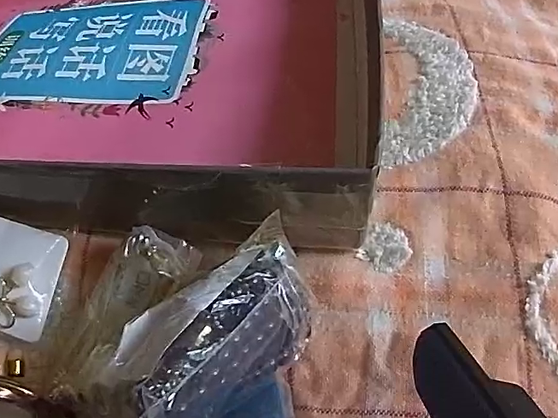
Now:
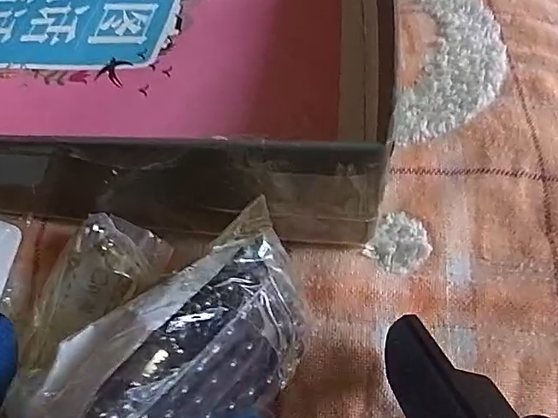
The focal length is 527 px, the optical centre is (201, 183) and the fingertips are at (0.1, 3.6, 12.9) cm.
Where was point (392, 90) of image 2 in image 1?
[379, 122]
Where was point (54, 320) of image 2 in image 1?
[106, 314]
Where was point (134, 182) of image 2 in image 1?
[171, 200]
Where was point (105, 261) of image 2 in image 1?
[150, 265]
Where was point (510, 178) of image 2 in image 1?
[477, 193]
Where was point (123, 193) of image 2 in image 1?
[160, 209]
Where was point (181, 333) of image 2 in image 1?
[221, 313]
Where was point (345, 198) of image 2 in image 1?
[342, 211]
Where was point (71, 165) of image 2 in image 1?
[114, 186]
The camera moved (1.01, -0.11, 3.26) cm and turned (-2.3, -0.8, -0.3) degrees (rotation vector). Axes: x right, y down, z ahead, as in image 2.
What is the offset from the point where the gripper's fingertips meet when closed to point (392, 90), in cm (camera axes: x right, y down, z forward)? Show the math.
Same point in image 1: (379, 122)
Lens distortion: too large to triangulate
Depth ≈ 11.5 cm
Right of the camera ≈ 4.4 cm
Down from the camera ≈ -2.2 cm
Offset = (right, down, depth) - fingertips = (4.4, -2.2, 11.5) - (0.1, 3.6, 12.9) = (4.3, -5.8, -1.4) cm
If I closed now, would that point be between the fingertips? no
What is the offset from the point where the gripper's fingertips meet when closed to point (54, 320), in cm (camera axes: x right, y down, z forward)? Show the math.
Same point in image 1: (106, 314)
Lens distortion: small
Without the rotation = (106, 314) rotated by (2.3, 0.8, 0.3) degrees = (114, 291)
Shift in x = 114 - 54 = 60 px
Pixels from centre = 114 - 201 = -87 px
Depth = (focal length · move right - pixels from centre · move ahead) / shift = (527 · 1.01 - (-87) · 3.26) / 60 = (532.27 - (-283.62)) / 60 = 815.89 / 60 = 13.6 cm
Right of the camera ≈ -4.0 cm
Down from the camera ≈ 3.7 cm
Offset = (right, down, depth) - fingertips = (-4.0, 3.7, 13.6) - (0.1, 3.6, 12.9) = (-4.1, 0.1, 0.7) cm
If I closed now, would that point be between the fingertips? maybe
